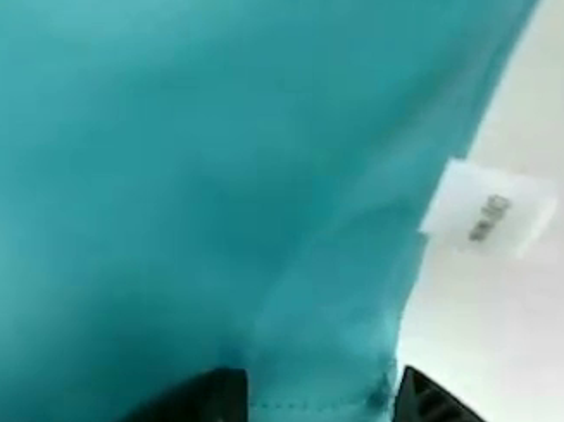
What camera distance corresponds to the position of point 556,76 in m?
0.116

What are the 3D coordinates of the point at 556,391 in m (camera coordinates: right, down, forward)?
(0.053, 0.035, 0.149)

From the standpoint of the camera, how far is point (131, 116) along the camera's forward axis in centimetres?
11.2

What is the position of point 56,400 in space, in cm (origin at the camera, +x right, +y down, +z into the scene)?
(-3.9, 3.3, 13.4)

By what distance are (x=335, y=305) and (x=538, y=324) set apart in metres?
0.040

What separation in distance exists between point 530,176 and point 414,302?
0.028 meters

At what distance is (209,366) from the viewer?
133mm

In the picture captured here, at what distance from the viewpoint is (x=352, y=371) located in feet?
0.446

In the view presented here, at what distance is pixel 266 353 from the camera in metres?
0.132

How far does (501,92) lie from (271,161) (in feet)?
0.115

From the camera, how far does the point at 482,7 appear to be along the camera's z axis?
0.108 meters

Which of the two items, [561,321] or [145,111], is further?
[561,321]

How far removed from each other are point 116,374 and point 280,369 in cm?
2.8

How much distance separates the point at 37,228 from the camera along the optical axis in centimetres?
11.9

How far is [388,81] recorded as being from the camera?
0.112 meters

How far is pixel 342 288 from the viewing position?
126mm

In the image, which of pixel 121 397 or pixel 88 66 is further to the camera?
pixel 121 397

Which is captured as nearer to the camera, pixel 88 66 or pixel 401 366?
pixel 88 66

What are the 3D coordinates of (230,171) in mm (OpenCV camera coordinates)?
(-8, -6, 118)

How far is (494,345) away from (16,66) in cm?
9.3

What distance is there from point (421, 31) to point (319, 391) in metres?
0.064
